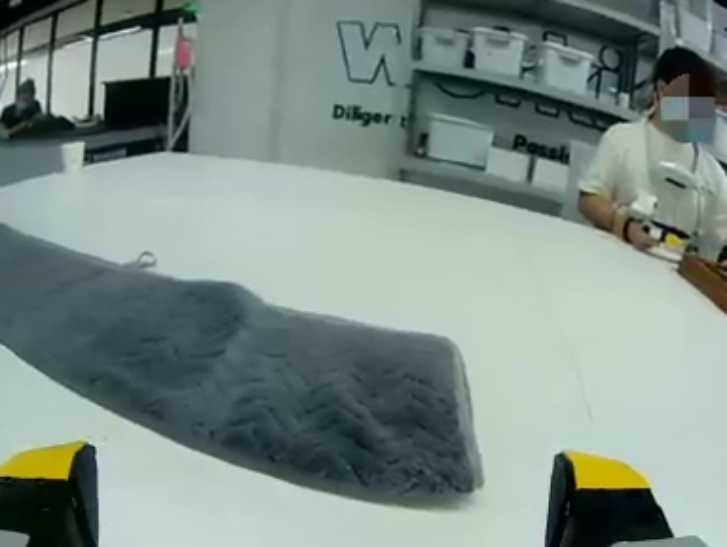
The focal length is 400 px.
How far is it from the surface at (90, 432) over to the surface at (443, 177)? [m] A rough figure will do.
Going straight from the surface at (90, 432) to the surface at (443, 177) covers 2.7 m.
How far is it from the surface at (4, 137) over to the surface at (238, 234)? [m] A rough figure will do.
Going straight from the surface at (4, 137) to the surface at (238, 234) covers 3.0 m.
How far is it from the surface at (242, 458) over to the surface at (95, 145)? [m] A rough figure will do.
Going straight from the surface at (242, 458) to the surface at (95, 145) covers 2.8 m.
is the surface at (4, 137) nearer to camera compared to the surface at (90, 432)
nope
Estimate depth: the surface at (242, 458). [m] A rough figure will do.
The camera depth at the surface at (242, 458) is 0.2 m.
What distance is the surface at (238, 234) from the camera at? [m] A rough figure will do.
The camera is separated from the surface at (238, 234) by 0.6 m.
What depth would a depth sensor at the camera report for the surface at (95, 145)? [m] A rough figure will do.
Seen from the camera, the surface at (95, 145) lies at a depth of 2.2 m.
